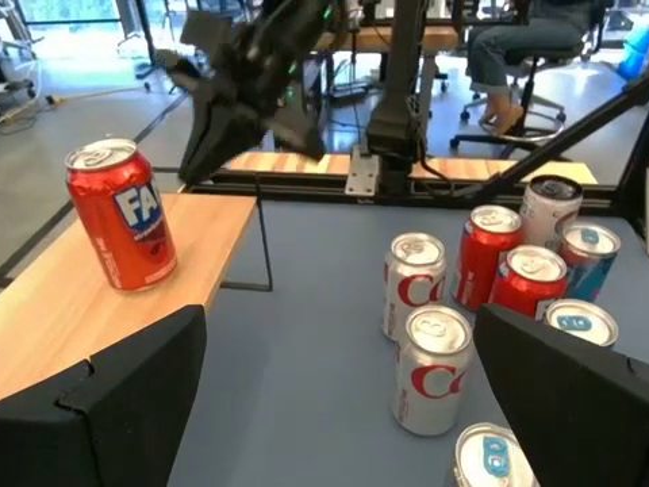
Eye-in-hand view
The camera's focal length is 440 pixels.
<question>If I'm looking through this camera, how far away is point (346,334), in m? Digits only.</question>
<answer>0.540</answer>
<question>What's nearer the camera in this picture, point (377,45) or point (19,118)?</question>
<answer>point (377,45)</answer>
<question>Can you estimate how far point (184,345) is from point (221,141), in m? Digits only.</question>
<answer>0.325</answer>
